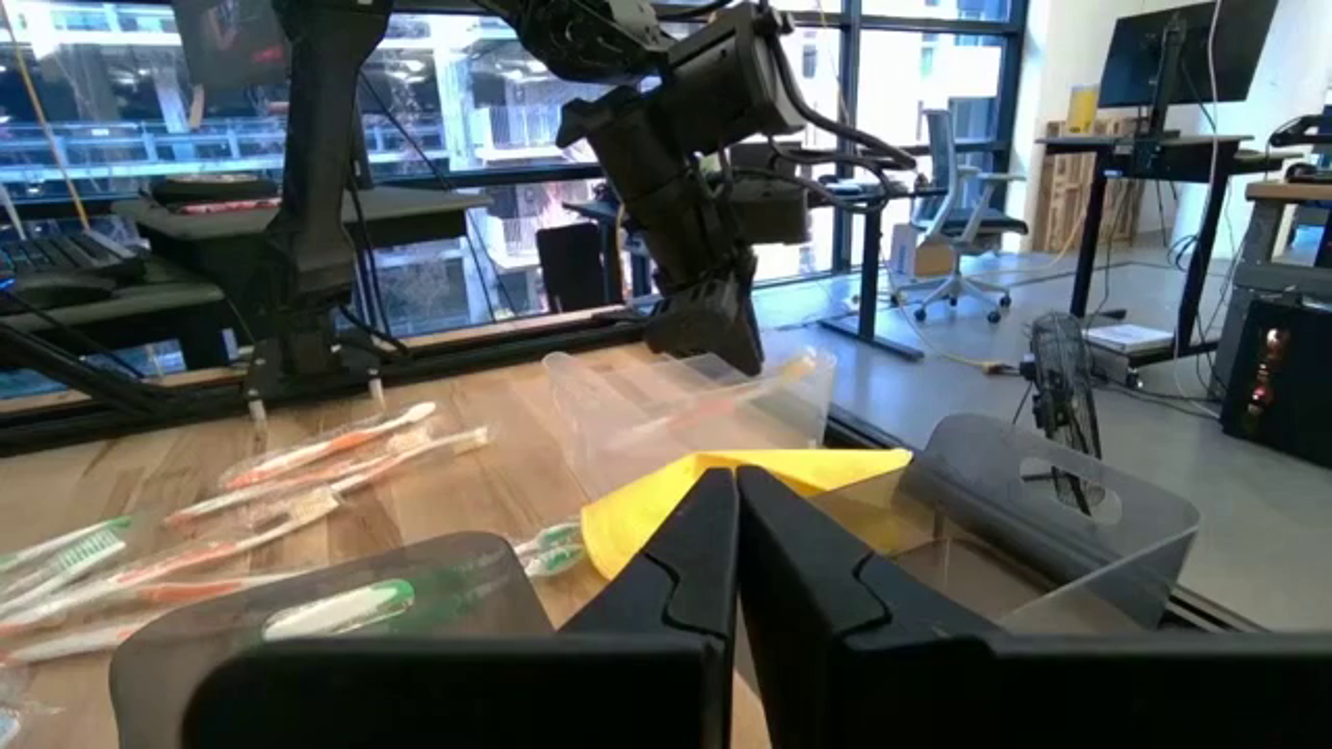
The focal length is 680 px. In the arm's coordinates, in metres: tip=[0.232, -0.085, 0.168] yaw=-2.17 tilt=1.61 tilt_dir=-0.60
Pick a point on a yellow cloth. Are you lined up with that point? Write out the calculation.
Yellow cloth: pixel (627, 517)
Going straight down, the gripper lands: below the image
Error right in the image ≈ -0.048 m
Error up in the image ≈ 0.243 m
Image right, in the arm's axes = (cos(yaw), sin(yaw)) = (cos(-2.17), sin(-2.17)) = (-0.564, -0.826)
Image up, in the arm's axes = (-sin(yaw), cos(yaw)) = (0.826, -0.564)
Move = error right · image right + error up · image up = -0.048 · (-0.564, -0.826) + 0.243 · (0.826, -0.564) = (0.228, -0.097) m
Goal = tip + move = (0.232, -0.085) + (0.228, -0.097) = (0.460, -0.182) m
Length of the move = √(0.228² + (-0.097)²) = 0.248 m
Lined up (within 0.02 m)? 0.248 ≥ 0.02, so no
